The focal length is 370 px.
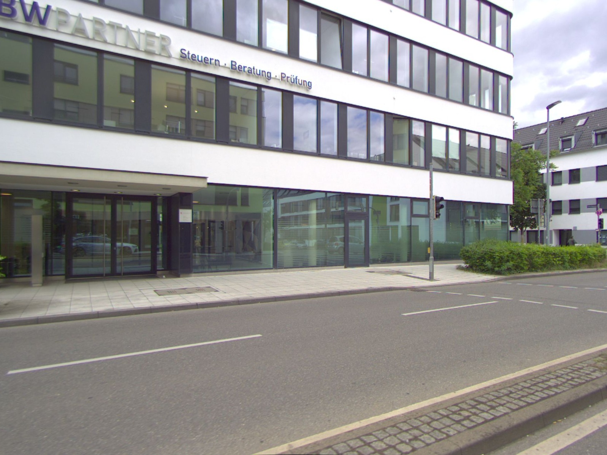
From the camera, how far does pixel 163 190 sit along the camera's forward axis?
37.8 ft

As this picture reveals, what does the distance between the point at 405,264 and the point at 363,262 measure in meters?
2.60

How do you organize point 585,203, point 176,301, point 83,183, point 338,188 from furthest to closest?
point 585,203 > point 338,188 > point 83,183 > point 176,301

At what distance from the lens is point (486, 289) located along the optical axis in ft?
37.7

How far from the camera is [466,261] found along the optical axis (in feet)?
54.7

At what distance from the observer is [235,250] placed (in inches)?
1472

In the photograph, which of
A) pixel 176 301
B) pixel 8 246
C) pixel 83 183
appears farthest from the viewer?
pixel 8 246

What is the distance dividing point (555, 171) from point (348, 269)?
104 ft

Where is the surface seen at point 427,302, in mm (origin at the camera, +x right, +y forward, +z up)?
(2997, 9053, -1749)

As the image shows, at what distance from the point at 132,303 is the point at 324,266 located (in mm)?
8600

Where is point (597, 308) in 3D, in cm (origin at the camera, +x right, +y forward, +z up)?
(616, 787, -164)

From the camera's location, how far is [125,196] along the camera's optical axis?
13.2 metres

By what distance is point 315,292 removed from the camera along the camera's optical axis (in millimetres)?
10404

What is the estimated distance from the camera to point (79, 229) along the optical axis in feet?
41.4

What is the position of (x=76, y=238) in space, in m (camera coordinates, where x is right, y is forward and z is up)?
(-7.69, 12.58, -0.37)

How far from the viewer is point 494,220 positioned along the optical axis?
5461 cm

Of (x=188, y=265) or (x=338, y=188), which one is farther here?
(x=338, y=188)

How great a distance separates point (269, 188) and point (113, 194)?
215 inches

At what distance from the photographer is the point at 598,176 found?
3367 cm

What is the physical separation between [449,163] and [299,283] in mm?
13325

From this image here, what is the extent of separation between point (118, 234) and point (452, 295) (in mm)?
11057

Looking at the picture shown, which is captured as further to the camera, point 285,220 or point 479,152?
point 479,152

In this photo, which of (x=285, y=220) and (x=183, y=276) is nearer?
(x=183, y=276)
